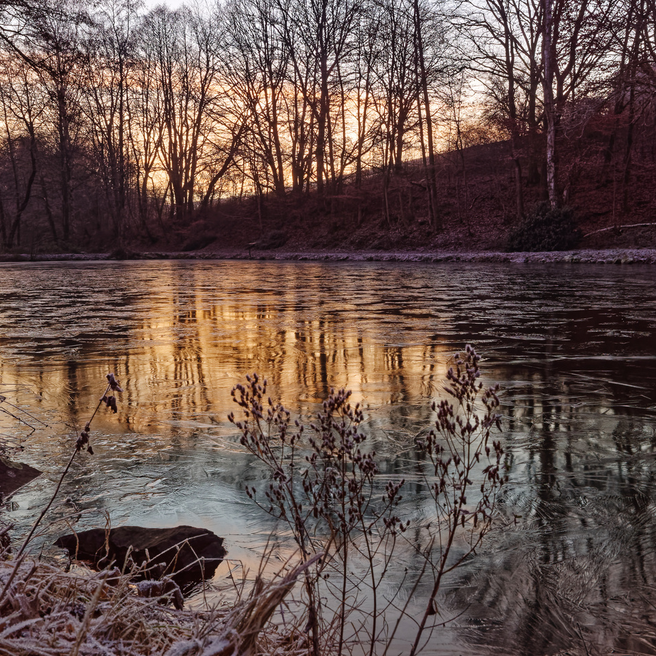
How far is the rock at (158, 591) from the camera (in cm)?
217.3
